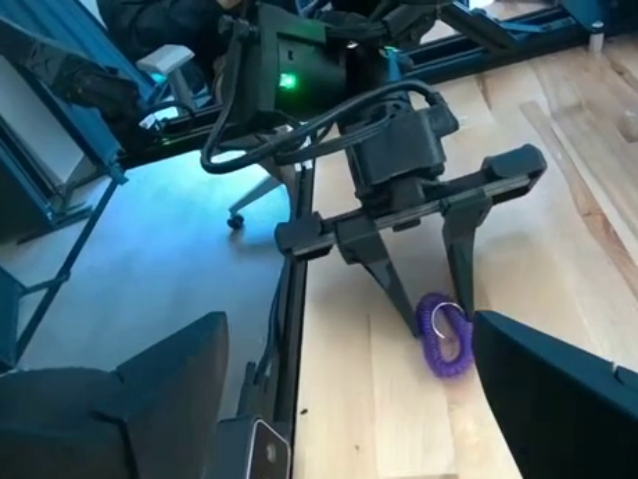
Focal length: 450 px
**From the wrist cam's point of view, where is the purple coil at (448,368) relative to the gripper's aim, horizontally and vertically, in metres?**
0.070 m right / 0.111 m down.

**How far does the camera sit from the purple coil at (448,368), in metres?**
0.277 m.

